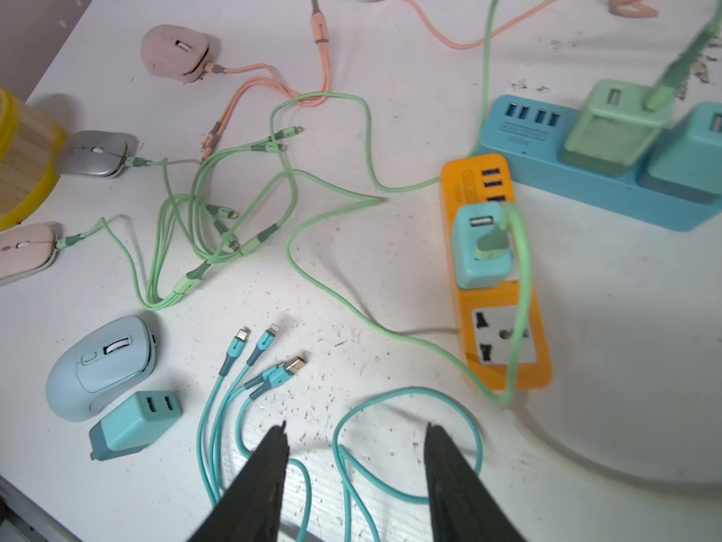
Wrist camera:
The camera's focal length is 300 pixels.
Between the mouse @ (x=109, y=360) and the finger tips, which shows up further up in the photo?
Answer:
the mouse @ (x=109, y=360)
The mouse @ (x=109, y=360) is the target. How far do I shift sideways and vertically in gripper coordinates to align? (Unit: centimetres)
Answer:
21.1 cm left / 9.3 cm down
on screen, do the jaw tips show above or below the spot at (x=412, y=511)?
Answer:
above
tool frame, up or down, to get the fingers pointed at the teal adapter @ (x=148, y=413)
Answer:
down
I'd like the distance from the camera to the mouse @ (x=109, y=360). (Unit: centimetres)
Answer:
approximately 25.9 cm
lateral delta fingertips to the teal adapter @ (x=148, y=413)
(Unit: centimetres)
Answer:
16.0 cm left
